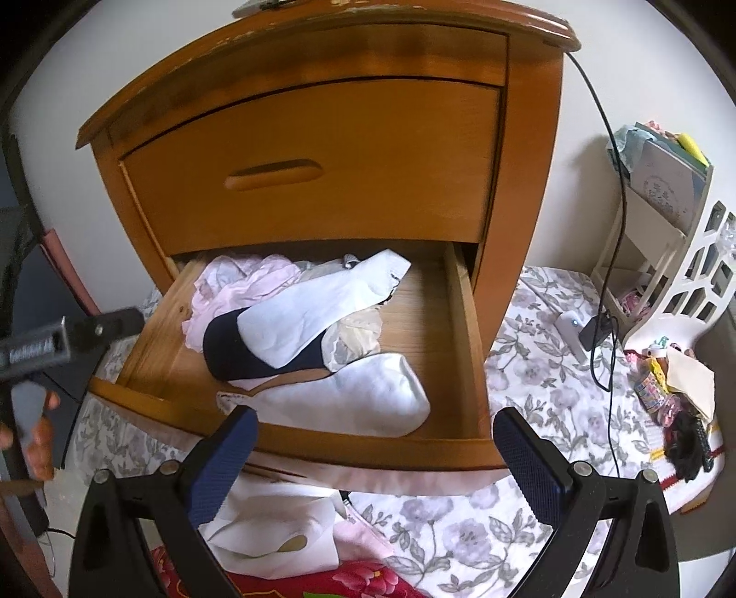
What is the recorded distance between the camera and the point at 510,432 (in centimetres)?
9.6

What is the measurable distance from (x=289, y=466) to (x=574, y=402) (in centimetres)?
47.6

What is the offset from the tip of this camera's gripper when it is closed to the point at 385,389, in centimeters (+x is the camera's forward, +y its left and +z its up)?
(11.9, -1.1, -2.2)

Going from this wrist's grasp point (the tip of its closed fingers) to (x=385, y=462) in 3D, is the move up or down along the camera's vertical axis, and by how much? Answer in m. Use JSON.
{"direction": "down", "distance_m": 0.036}

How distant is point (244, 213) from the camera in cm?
24.4

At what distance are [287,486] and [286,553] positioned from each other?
71 millimetres

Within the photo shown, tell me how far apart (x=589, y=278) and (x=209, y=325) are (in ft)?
2.774

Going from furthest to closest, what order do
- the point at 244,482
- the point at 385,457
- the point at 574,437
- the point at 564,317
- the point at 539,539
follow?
the point at 564,317 → the point at 574,437 → the point at 539,539 → the point at 244,482 → the point at 385,457

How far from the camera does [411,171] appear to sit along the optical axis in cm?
20.3

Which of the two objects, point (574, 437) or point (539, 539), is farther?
point (574, 437)

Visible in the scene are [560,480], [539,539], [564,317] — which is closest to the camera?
[560,480]

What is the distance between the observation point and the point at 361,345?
0.284m

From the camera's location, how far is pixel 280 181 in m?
0.218

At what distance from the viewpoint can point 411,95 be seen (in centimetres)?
15.2

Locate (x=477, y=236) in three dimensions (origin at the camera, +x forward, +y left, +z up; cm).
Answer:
(24.2, -9.9, 8.2)

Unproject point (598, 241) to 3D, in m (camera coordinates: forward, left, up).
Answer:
(0.556, -0.610, 0.222)

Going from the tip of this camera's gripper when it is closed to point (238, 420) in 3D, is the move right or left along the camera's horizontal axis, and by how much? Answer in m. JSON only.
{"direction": "left", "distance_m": 0.052}

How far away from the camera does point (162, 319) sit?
278 mm

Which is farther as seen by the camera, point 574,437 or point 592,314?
point 592,314

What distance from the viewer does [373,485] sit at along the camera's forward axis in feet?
0.616

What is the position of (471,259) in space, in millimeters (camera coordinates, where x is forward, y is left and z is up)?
(282, -106, 69)

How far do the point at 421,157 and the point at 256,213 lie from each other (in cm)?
16.1

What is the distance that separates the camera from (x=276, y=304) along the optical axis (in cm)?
30.3

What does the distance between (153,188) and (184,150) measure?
7.0 cm

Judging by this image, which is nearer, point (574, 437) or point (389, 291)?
point (389, 291)

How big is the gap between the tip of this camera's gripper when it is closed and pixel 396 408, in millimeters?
120

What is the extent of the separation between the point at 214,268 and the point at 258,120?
23.8 centimetres
